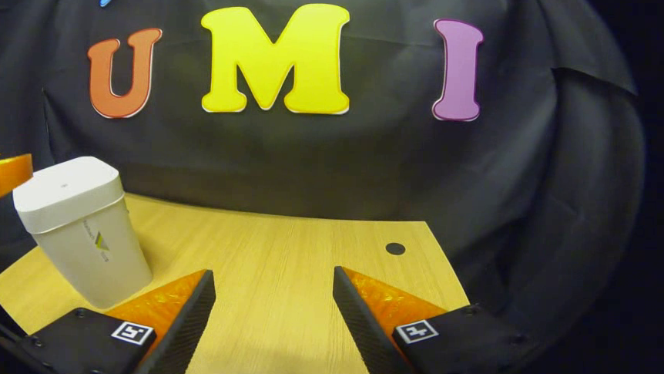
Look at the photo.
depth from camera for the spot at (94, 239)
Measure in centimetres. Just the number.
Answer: 24.1
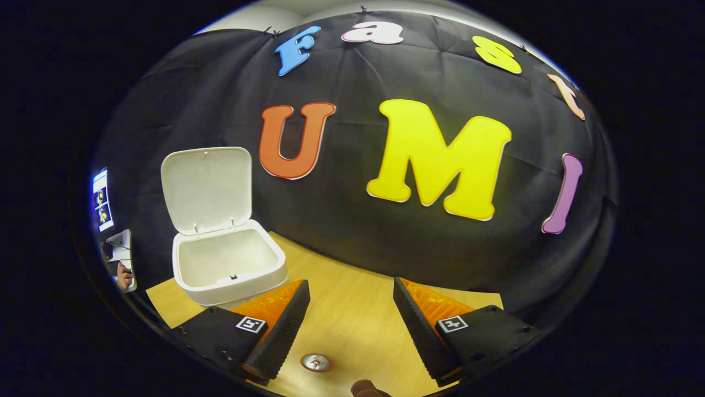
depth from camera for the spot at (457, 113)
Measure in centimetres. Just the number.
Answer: 33.7
